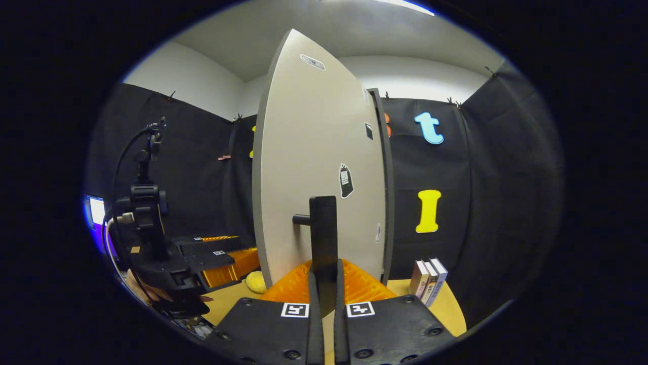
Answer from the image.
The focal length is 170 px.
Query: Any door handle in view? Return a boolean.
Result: True
